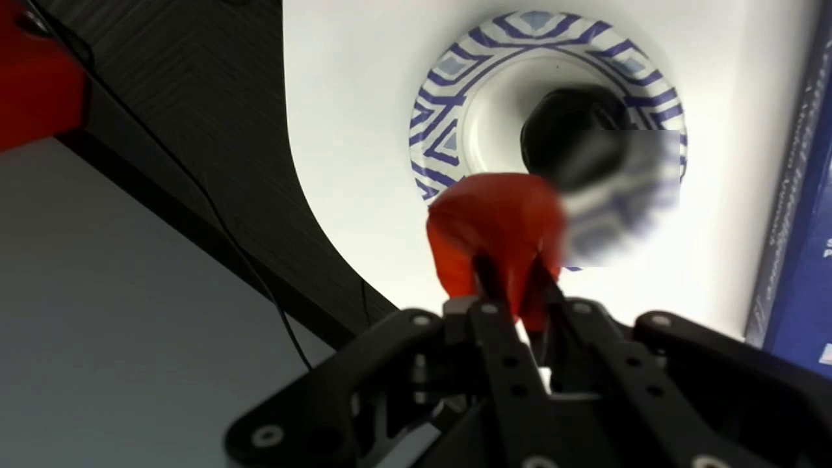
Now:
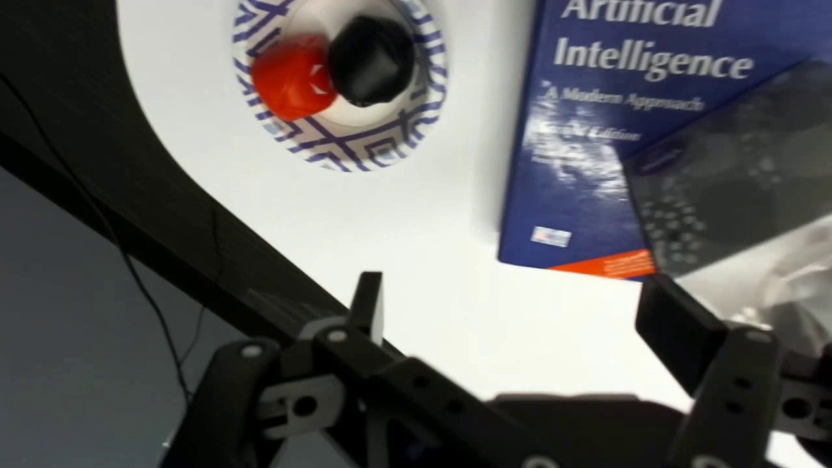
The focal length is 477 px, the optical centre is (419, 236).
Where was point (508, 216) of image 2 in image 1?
[778, 330]
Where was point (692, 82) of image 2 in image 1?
out of view
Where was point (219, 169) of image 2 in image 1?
[385, 263]
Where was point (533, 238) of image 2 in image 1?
[823, 359]
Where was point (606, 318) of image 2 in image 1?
out of view
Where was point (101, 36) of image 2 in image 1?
[265, 119]
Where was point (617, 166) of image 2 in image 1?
out of view
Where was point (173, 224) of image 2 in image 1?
[324, 284]
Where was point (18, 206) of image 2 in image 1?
[200, 272]
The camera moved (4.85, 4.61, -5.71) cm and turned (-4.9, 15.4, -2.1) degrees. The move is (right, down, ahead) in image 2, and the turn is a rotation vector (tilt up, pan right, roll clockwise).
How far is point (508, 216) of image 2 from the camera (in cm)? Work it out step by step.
In image 1: (778, 330)
Lens distortion: small
Corrected for the turn = (778, 330) rotated by (4.9, -15.4, 2.1) degrees = (602, 287)
Disparity in x = 602 - 508 = 94 px
Pixels from centre = 602 - 419 = 183 px
Depth = (focal length · move right - pixels from centre · move ahead) / disparity = (477 · 4.85 - 183 · (-5.71)) / 94 = (2313.45 - (-1044.93)) / 94 = 3358.38 / 94 = 35.7 cm
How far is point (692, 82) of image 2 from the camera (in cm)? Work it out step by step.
In image 1: out of view, so can't triangulate
Depth by eye ≈ 28.3 cm
